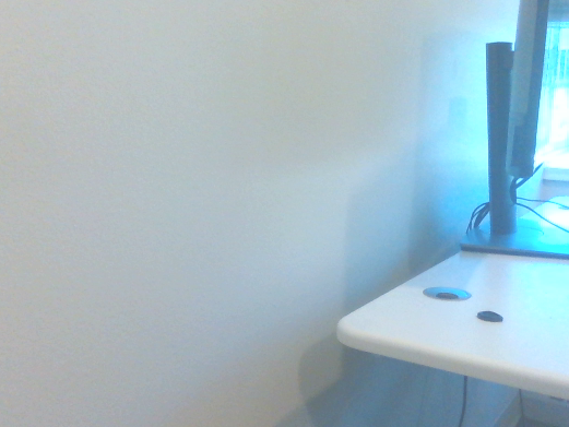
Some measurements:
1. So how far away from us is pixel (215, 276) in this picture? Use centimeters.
68.1 cm
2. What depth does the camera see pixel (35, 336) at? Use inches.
19.8 in
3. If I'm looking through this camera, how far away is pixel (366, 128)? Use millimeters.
929 mm
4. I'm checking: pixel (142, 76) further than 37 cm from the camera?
yes
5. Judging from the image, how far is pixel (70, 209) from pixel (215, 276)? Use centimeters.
20.2 cm
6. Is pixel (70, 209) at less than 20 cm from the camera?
no
